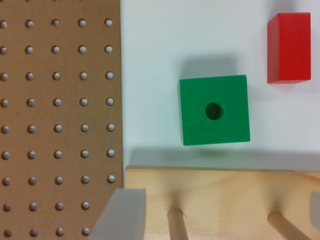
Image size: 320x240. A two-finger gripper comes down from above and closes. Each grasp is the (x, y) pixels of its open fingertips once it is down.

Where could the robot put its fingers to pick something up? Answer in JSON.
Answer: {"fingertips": [[167, 113], [253, 108]]}

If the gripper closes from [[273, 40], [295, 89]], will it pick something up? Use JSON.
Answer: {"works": false, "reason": "finger_hits_object"}

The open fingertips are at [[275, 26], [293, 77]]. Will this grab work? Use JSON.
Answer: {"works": false, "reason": "too_narrow"}

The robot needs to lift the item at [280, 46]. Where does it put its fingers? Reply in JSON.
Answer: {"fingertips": [[280, 93], [290, 9]]}

